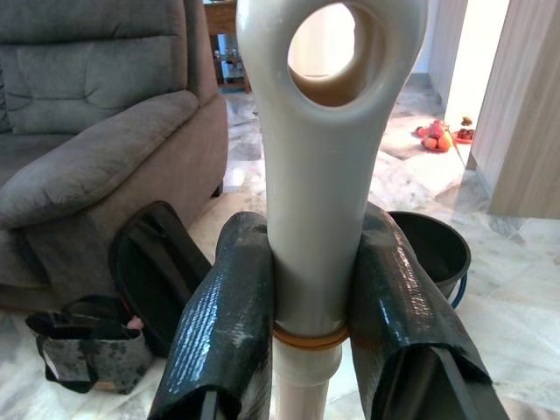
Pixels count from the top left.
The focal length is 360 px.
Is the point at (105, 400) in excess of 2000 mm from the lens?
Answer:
Nope.
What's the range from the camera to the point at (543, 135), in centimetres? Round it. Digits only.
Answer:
117
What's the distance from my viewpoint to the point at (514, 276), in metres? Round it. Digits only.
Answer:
1.11
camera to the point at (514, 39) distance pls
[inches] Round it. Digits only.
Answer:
50
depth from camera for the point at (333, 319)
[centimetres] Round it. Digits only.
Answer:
9
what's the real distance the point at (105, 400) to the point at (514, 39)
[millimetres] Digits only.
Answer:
1703
